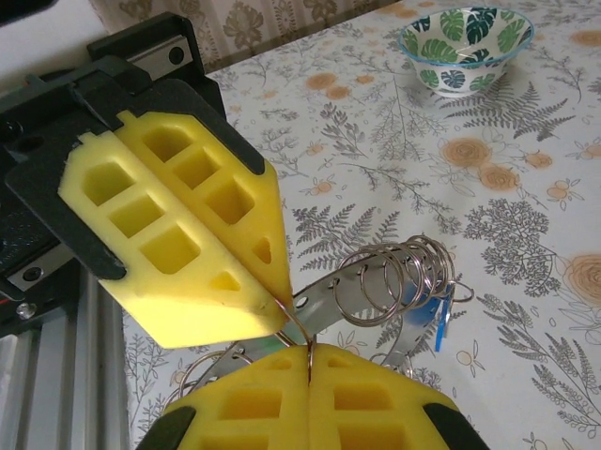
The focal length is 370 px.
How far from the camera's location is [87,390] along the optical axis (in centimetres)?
25.1

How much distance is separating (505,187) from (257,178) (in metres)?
0.261

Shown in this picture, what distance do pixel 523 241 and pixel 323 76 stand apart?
319 millimetres

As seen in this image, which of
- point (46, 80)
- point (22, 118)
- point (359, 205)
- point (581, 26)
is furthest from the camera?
point (581, 26)

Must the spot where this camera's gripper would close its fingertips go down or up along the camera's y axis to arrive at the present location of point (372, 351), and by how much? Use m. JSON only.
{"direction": "down", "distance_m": 0.044}

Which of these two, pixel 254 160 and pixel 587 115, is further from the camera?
pixel 587 115

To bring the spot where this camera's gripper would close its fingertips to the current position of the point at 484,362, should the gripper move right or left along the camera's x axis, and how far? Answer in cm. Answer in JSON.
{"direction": "right", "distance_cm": 10.4}

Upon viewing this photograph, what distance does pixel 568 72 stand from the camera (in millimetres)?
371

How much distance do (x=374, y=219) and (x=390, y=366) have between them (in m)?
0.119

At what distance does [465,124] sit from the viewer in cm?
35.2

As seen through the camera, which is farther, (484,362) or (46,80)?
(484,362)

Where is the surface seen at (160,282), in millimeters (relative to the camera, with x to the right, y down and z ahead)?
(-31, 13, 80)

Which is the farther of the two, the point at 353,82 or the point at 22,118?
the point at 353,82

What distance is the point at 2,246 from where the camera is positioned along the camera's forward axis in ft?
0.365

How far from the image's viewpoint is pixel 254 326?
0.085 m

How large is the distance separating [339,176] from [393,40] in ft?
0.897

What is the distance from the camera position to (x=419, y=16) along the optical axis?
529mm

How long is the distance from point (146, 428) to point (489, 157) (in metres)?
0.331

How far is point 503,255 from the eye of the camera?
0.253 meters

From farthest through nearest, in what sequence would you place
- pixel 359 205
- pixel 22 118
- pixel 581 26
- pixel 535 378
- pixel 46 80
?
pixel 581 26 → pixel 359 205 → pixel 535 378 → pixel 46 80 → pixel 22 118

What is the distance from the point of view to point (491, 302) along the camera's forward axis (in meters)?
0.233

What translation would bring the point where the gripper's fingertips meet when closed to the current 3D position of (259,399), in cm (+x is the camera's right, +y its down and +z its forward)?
(-1.0, -0.1, -2.2)

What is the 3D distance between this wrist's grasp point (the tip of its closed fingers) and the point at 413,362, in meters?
0.149

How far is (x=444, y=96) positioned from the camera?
0.378 metres

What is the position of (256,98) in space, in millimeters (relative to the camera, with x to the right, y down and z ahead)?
(-59, -160, 466)

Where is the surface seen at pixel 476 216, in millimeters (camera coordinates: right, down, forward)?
(132, -7, 279)

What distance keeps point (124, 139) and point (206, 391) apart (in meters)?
0.065
